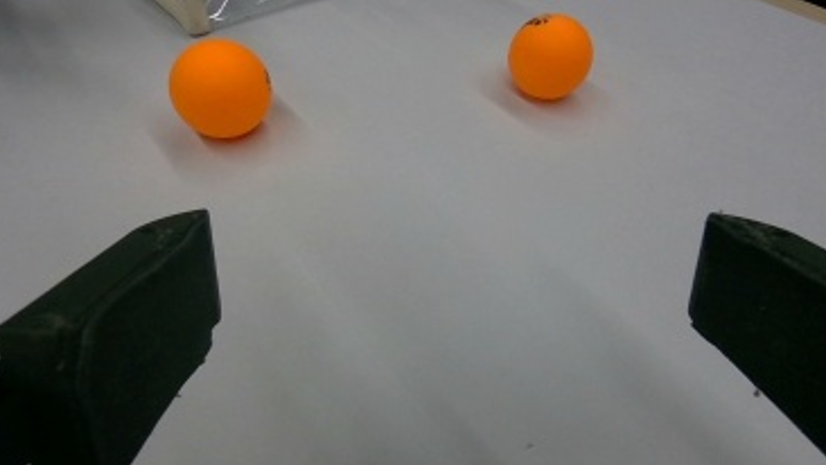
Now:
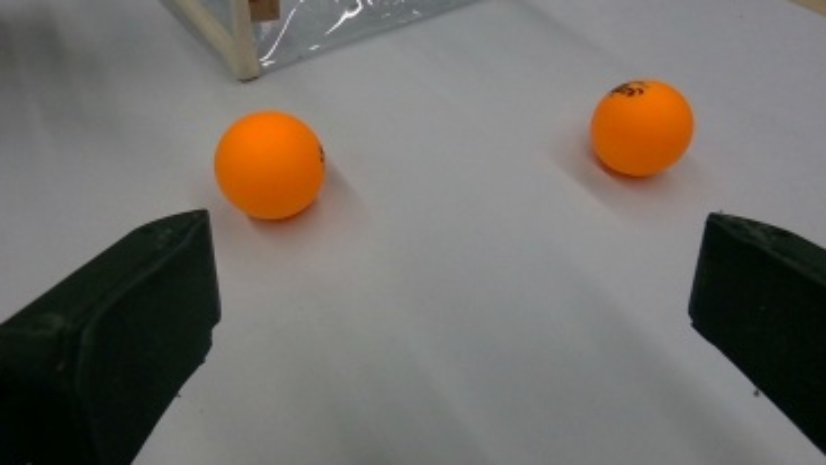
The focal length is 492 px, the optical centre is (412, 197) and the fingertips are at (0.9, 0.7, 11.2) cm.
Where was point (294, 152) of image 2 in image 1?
[242, 75]
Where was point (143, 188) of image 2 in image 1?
[102, 121]
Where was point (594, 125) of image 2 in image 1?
[510, 57]
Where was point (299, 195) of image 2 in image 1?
[247, 115]
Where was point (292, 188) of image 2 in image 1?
[241, 108]
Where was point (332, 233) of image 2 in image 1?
[281, 149]
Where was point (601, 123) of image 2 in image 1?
[516, 53]
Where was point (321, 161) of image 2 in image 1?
[267, 83]
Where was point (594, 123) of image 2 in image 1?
[510, 55]
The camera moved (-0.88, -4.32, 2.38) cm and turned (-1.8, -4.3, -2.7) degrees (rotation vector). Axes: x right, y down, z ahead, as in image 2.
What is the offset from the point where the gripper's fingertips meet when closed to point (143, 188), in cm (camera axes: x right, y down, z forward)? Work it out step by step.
Same point in image 1: (102, 121)
Lens distortion: small
Corrected for the turn = (102, 121) rotated by (1.8, 4.3, 2.7) degrees = (154, 95)
Parallax in y = 95 - 188 = -93 px
Pixels from centre = 95 - 197 = -102 px
Depth = (focal length * move down - pixels from centre * move ahead) / parallax = (492 * (-4.32) - (-102) * 2.38) / (-93) = (-2125.44 - (-242.76)) / (-93) = -1882.68 / (-93) = 20.2 cm
Right of the camera = (x - centre x) * depth / focal length = (143 - 412) * 20.2 / 492 = -11.0 cm
Down from the camera = (y - centre y) * depth / focal length = (188 - 197) * 20.2 / 492 = -0.4 cm
From the fingertips = (right, down, depth) - fingertips = (-11.0, -0.4, 20.2) - (0.9, 0.7, 11.2) = (-11.9, -1.1, 9.0) cm
Between the fingers? no
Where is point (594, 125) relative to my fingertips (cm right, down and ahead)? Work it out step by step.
Same point in image 1: (510, 57)
Lens distortion: small
Corrected for the turn = (510, 57) rotated by (1.8, 4.3, 2.7) degrees = (557, 43)
Parallax in y = 43 - 125 = -82 px
Pixels from centre = 43 - 197 = -154 px
Depth = (focal length * move down - pixels from centre * move ahead) / parallax = (492 * (-4.32) - (-154) * 2.38) / (-82) = (-2125.44 - (-366.52)) / (-82) = -1758.92 / (-82) = 21.5 cm
Right of the camera = (x - centre x) * depth / focal length = (594 - 412) * 21.5 / 492 = 8.0 cm
Down from the camera = (y - centre y) * depth / focal length = (125 - 197) * 21.5 / 492 = -3.1 cm
From the fingertips = (right, down, depth) - fingertips = (8.0, -3.1, 21.5) - (0.9, 0.7, 11.2) = (7.1, -3.8, 10.3) cm
Between the fingers? no
